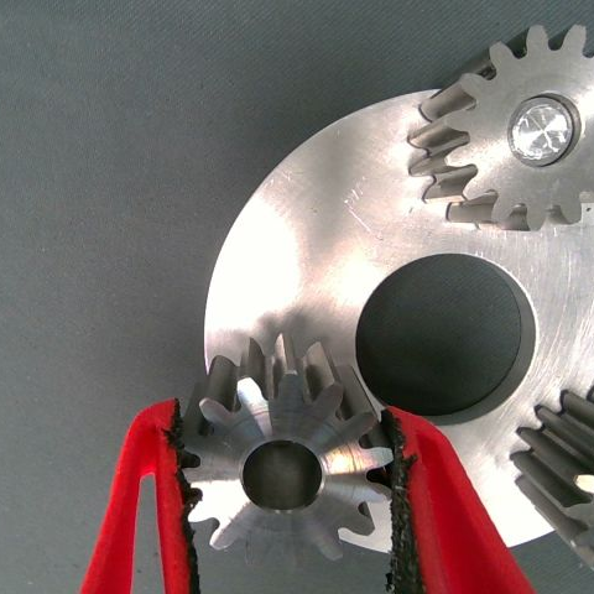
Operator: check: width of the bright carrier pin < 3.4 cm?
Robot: Yes
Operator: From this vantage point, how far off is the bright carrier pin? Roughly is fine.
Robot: 10 cm
